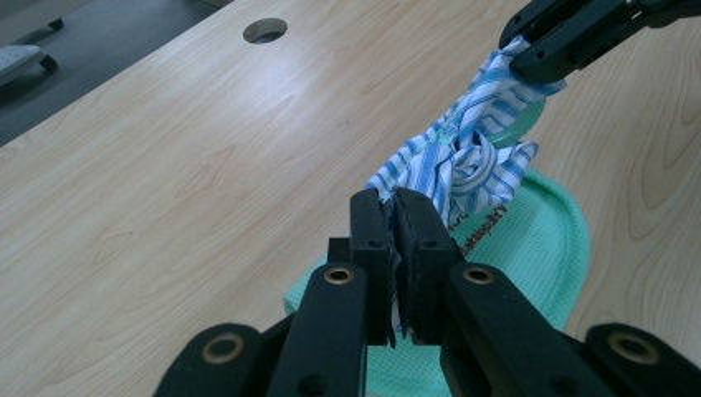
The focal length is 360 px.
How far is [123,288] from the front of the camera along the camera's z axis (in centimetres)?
23.4

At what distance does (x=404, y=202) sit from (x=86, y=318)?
234 millimetres

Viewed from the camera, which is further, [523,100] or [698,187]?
[698,187]

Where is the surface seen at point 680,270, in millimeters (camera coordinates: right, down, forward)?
(188, 41, 204)

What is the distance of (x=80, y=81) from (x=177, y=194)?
1427 millimetres

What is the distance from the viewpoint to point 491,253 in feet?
0.717

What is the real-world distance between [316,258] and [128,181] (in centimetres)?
17.4

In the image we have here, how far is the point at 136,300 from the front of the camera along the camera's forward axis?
0.228 metres

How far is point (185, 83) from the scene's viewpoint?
34.9cm

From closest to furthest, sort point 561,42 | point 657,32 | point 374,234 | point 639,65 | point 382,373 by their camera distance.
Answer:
point 374,234, point 561,42, point 382,373, point 639,65, point 657,32

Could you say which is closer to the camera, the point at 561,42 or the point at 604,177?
the point at 561,42

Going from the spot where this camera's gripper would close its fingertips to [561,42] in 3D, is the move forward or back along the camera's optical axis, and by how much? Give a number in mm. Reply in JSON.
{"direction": "forward", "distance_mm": 20}

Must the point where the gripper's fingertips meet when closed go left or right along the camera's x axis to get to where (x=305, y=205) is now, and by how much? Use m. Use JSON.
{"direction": "left", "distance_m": 0.042}

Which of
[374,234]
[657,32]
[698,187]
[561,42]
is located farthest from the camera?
[657,32]

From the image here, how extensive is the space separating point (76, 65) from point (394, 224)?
175.3 centimetres

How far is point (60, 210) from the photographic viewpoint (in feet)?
0.903

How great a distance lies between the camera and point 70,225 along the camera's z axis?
0.266 meters

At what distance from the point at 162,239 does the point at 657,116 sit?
0.374m

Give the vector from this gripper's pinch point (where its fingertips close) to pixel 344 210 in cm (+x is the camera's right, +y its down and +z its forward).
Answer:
(-1.4, 0.1, 13.6)

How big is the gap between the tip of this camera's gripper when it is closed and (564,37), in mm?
100

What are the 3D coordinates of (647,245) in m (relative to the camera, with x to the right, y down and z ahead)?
(0.178, 0.028, 0.214)

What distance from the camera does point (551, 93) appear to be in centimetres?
15.5

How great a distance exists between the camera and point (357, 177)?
0.264 meters

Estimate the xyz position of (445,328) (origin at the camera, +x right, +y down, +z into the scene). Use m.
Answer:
(0.020, 0.028, 0.077)

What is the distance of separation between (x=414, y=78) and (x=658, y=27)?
8.07 inches

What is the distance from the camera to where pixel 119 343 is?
0.214m

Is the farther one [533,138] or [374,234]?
[533,138]
